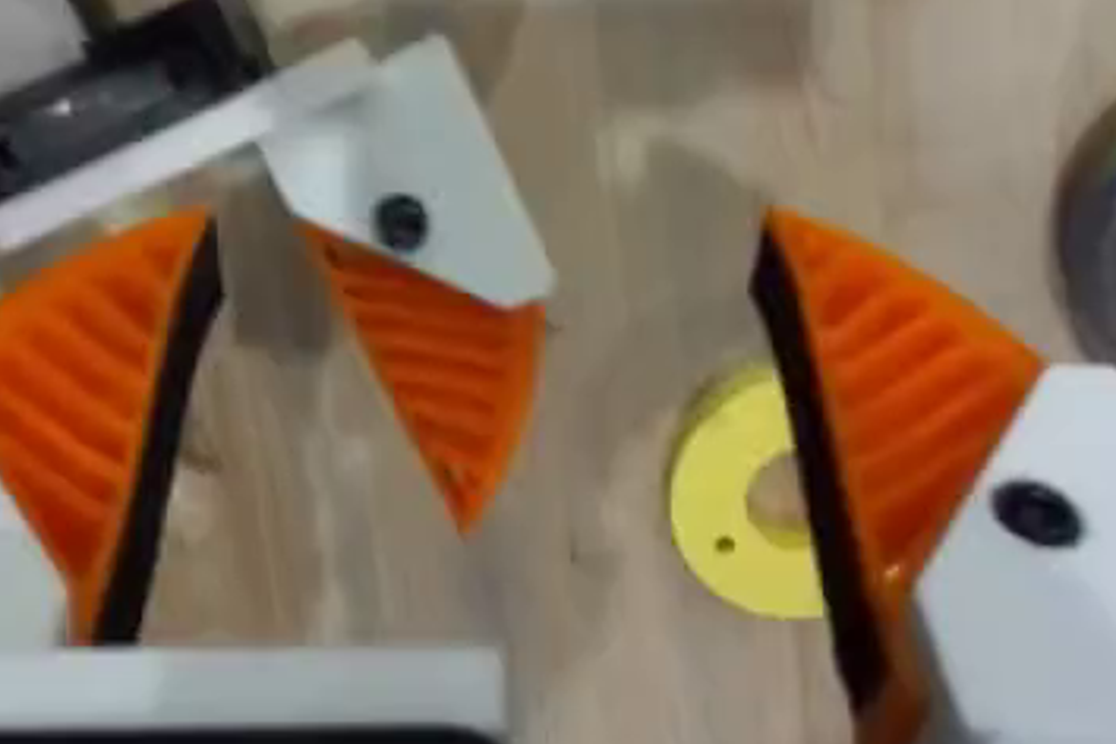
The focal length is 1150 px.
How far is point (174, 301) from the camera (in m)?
0.16
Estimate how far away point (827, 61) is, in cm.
38.6
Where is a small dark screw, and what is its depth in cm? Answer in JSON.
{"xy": [1035, 512], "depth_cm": 12.1}
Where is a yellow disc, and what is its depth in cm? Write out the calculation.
Pixel: (748, 559)
Opposite edges: (714, 388), (756, 614)
Apparent size = sqrt((756 - 714)**2 + (614 - 388)**2) = 230 px
Physical size ~ 8.2 cm
Distance = focal length * physical size / apparent size = 1150 * 8.2 / 230 = 41.0 cm
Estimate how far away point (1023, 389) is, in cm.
13.7
